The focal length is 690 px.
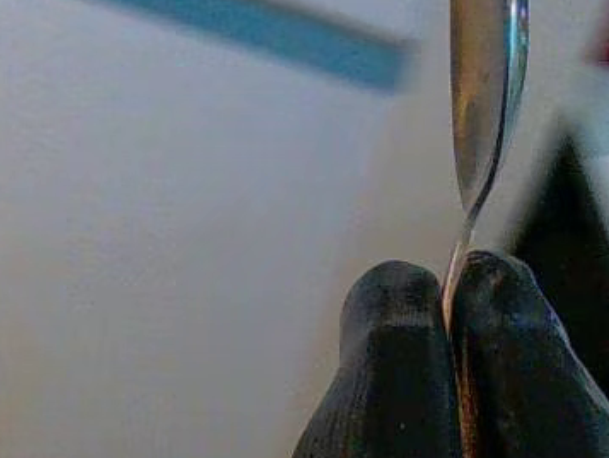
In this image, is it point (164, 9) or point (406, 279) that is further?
point (164, 9)

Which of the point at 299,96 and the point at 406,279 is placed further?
the point at 299,96

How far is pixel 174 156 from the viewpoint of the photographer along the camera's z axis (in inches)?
19.76

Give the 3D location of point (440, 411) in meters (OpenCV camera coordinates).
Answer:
(0.013, 0.017, 0.064)

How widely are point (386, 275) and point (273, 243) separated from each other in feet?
1.376

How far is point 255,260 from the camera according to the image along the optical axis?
1.711ft

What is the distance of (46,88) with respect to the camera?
1.666ft

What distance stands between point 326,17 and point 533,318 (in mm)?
374

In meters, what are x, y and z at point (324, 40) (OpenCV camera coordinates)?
(0.013, -0.115, 0.430)

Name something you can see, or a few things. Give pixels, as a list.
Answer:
- spoon (487, 35)

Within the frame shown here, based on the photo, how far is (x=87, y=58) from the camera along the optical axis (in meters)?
0.487

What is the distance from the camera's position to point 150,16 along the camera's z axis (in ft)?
1.508

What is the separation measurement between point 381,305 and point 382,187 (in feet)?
1.242

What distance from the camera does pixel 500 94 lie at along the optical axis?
9.2 centimetres

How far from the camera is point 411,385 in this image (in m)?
0.067

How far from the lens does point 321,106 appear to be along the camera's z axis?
45.0 cm

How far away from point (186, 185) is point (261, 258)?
75 millimetres
